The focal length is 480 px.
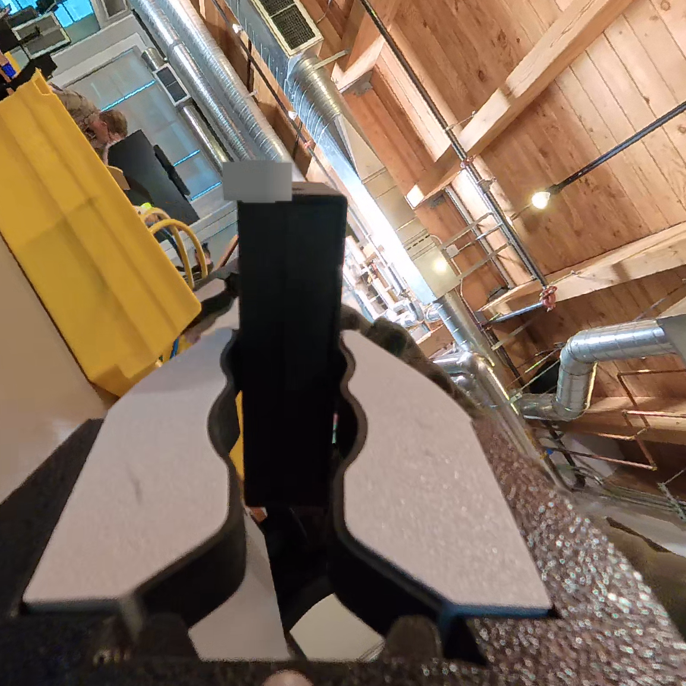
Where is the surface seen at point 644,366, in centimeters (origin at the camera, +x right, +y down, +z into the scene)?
(215.7, 20.4, 379.1)

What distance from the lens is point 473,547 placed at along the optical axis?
0.229ft

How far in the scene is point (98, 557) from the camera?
6.2cm

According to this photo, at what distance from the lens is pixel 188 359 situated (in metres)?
0.107

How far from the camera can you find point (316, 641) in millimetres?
472

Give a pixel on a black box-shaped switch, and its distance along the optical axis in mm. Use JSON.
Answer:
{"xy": [291, 335], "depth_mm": 113}

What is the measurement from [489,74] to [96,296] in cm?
385.5

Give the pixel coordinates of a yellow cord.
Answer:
(189, 233)

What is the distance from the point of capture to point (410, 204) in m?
4.117

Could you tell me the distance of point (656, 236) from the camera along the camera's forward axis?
123.56 inches

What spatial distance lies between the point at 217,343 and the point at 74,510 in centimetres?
5.4

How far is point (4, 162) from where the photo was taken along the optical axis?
388 mm

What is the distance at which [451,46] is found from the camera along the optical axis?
3.708 meters

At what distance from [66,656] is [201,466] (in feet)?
0.108

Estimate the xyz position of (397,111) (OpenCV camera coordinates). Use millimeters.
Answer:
(434, -2088, 4655)
